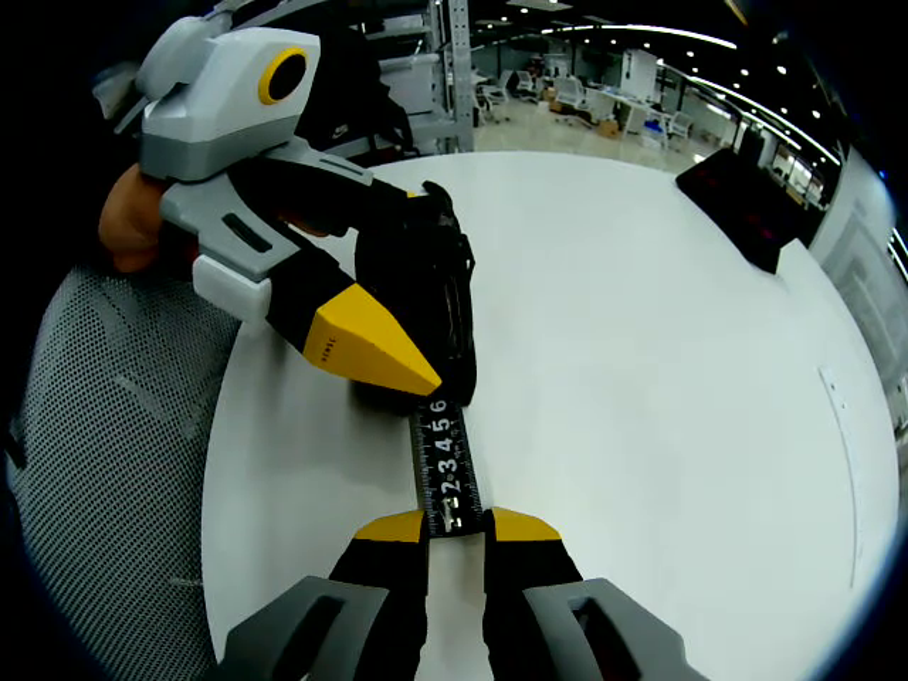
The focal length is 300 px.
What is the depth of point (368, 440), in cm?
14.9
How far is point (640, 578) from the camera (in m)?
0.099
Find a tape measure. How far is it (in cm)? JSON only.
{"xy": [446, 478], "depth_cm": 11.2}
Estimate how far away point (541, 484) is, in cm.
13.2
